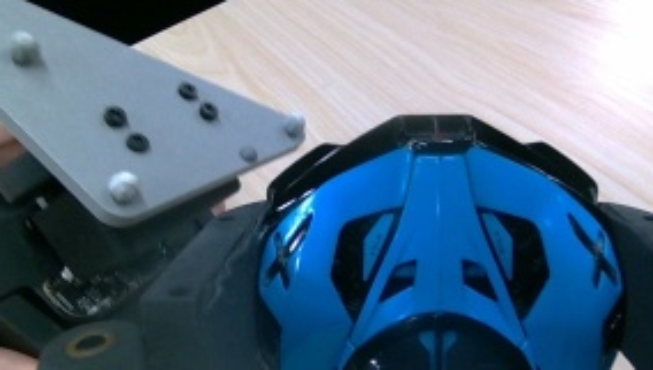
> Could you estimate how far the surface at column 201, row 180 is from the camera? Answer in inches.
Approximately 4.6 in.
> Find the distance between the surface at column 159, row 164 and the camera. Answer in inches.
Depth: 4.4 in.
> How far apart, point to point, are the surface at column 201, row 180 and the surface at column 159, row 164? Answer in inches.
0.4 in or so.
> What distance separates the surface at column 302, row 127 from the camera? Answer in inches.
5.6 in or so.
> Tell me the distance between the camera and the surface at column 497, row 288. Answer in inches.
Somewhere near 2.8 in.
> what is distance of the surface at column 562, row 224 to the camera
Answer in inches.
2.9 in, roughly.
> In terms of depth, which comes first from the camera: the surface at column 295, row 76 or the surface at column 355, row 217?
Closer: the surface at column 355, row 217
